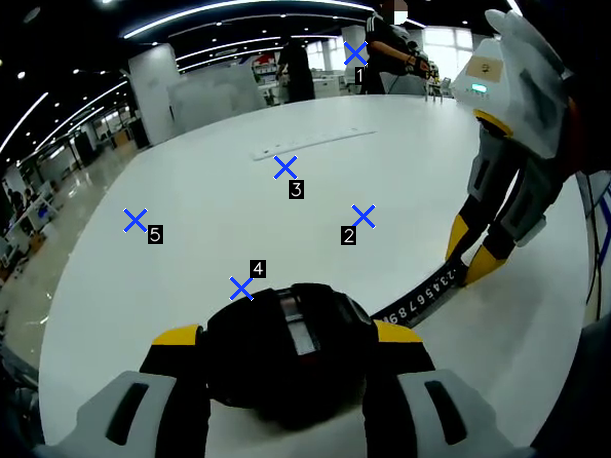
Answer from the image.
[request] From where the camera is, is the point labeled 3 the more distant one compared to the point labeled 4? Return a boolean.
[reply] True
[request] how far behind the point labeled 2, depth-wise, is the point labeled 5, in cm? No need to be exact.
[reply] ~5 cm.
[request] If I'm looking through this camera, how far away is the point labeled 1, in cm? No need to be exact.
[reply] ~419 cm.
